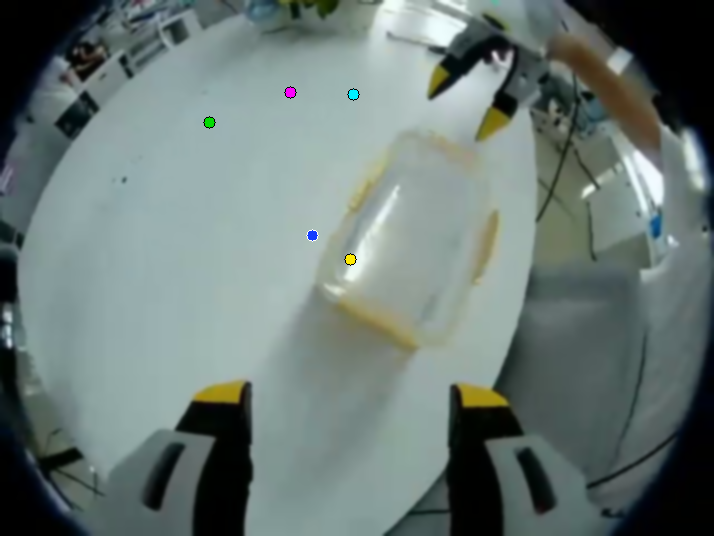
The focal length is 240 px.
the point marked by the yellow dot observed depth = 22 centimetres.
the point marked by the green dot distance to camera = 24 centimetres.
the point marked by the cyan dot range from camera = 28 centimetres.
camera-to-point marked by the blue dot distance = 22 centimetres.
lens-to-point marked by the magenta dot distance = 27 centimetres.
